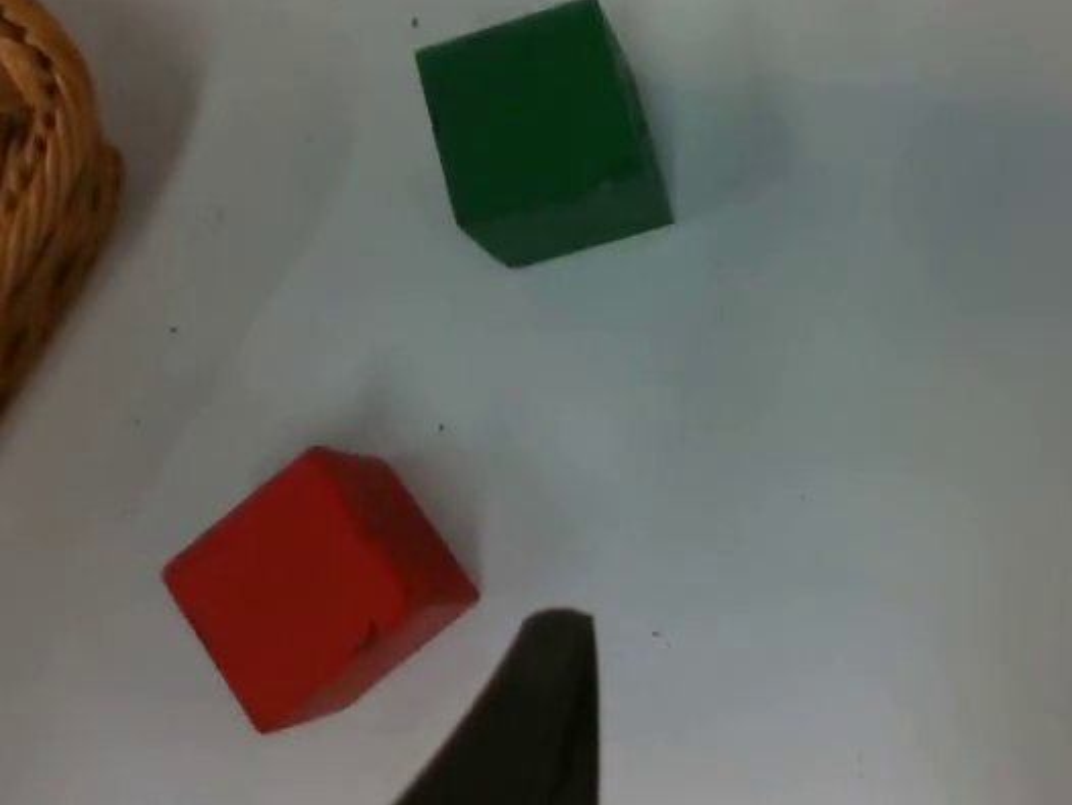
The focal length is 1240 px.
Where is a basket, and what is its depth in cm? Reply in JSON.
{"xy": [62, 174], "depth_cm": 31.5}
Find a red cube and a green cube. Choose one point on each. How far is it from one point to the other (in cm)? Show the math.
Red cube: at (323, 577), depth ≈ 30.0 cm
Green cube: at (532, 98), depth ≈ 31.3 cm
Gap in the image plane ≈ 12.8 cm
Depth gap = 31.3 − 30.0 = 1.3 cm
Total distance = √(gap in the image plane² + depth gap²) = √(12.8² + 1.3²) = 12.9 cm
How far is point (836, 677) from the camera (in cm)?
32.5
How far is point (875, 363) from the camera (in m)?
0.337
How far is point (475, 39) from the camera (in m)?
0.318
